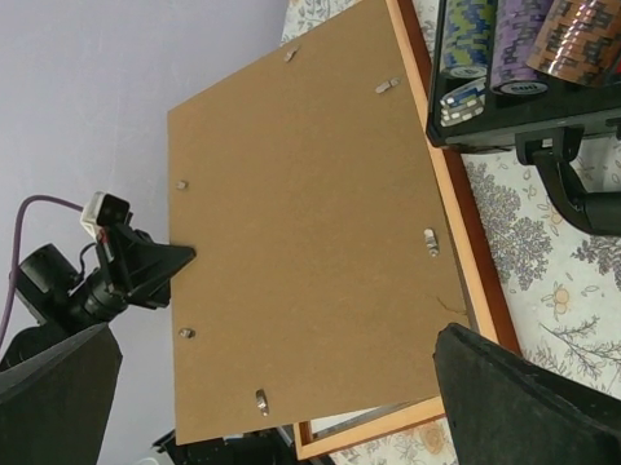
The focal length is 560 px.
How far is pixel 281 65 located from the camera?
0.621 m

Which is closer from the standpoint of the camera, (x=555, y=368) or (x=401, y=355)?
(x=555, y=368)

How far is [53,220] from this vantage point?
32.21 inches

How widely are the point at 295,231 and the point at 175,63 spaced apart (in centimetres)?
43.7

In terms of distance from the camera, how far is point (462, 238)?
434 mm

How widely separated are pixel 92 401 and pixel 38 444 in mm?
27

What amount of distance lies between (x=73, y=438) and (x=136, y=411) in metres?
0.920

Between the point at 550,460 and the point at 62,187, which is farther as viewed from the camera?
the point at 62,187

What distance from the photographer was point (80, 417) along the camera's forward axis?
4.51 inches

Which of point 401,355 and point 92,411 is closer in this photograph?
point 92,411

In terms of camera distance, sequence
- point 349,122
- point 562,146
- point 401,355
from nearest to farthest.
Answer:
point 562,146, point 401,355, point 349,122

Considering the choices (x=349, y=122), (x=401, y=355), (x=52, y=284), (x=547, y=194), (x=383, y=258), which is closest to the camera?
(x=547, y=194)

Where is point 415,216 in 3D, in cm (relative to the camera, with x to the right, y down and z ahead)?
(8.7, -1.3, 47.3)

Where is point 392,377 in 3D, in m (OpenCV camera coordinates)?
(0.064, 0.114, 0.435)

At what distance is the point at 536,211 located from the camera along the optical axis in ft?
1.311

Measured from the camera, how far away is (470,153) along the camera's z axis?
0.438m

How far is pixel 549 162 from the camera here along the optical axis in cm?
34.4

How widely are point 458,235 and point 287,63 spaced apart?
292mm

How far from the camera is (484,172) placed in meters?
0.448

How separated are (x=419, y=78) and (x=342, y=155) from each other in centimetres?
9.6

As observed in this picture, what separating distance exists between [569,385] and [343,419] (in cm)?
50.3

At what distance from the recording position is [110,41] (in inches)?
31.23

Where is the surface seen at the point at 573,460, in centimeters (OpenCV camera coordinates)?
(3.7, 3.2, 7.9)
